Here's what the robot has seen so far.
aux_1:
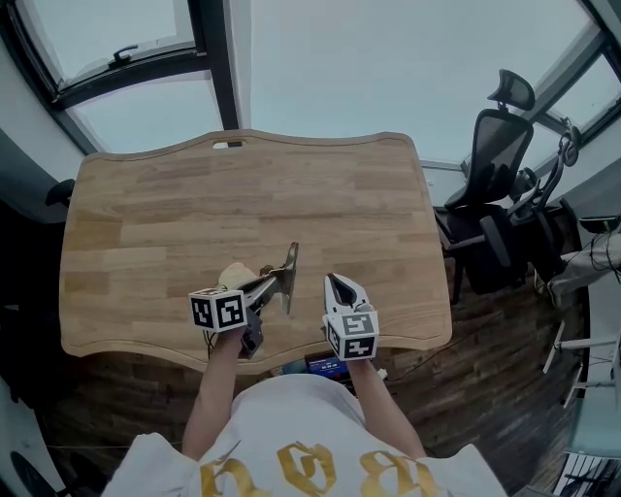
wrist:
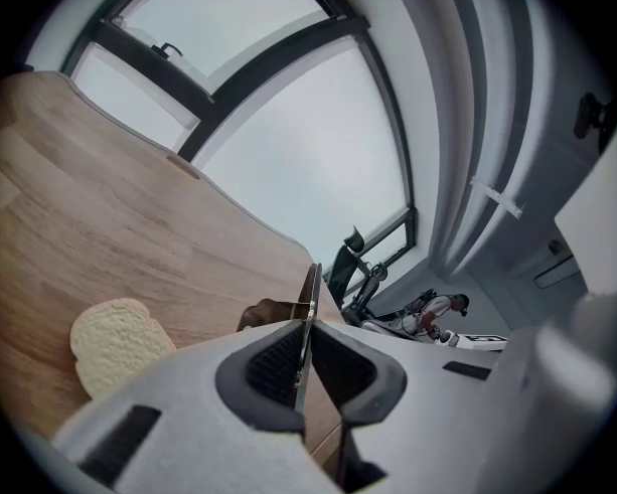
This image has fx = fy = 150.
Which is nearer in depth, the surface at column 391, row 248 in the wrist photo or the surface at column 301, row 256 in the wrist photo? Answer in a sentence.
For the surface at column 391, row 248 in the wrist photo versus the surface at column 301, row 256 in the wrist photo, closer to the camera is the surface at column 301, row 256 in the wrist photo.
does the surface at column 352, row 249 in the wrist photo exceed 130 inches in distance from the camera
no
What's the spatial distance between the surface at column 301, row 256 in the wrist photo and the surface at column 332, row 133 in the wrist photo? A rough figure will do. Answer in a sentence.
A string stretched from the surface at column 301, row 256 in the wrist photo to the surface at column 332, row 133 in the wrist photo would measure 29 inches.
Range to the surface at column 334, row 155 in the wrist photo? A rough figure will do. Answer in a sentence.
The surface at column 334, row 155 in the wrist photo lies at roughly 35 inches from the camera.
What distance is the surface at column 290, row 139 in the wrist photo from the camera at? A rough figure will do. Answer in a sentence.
The surface at column 290, row 139 in the wrist photo appears at a camera distance of 29 inches.
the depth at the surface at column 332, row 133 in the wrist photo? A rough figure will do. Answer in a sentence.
From where the picture was taken, the surface at column 332, row 133 in the wrist photo is about 31 inches away.
